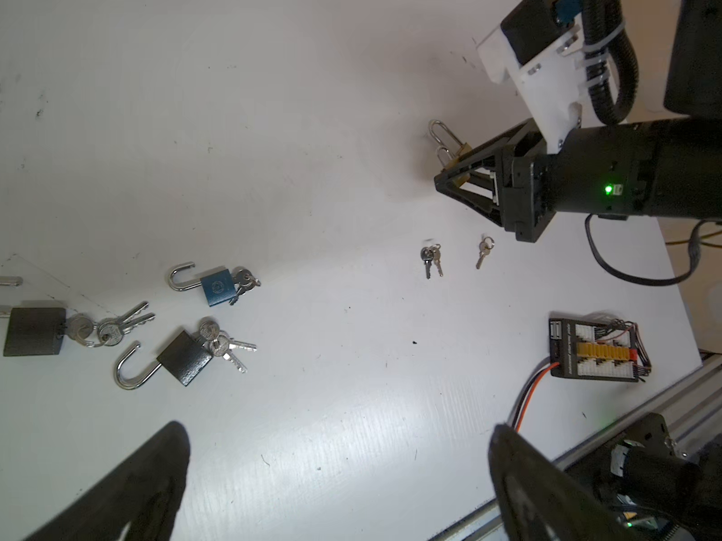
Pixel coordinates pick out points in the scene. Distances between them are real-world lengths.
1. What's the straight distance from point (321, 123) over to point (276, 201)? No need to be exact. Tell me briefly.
Straight line: 10 cm.
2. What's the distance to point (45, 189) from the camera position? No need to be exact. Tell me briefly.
Estimated at 22 cm.
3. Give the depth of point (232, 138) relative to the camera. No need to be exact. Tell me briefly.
28 cm from the camera.
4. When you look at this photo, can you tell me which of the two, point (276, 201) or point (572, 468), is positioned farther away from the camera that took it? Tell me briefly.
I'd go with point (572, 468).
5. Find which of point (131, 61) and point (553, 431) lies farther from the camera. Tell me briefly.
Farther: point (553, 431)
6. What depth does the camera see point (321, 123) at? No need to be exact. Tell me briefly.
It's roughly 32 cm from the lens.
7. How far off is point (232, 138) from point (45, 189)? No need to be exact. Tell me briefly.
Around 15 cm, point to point.
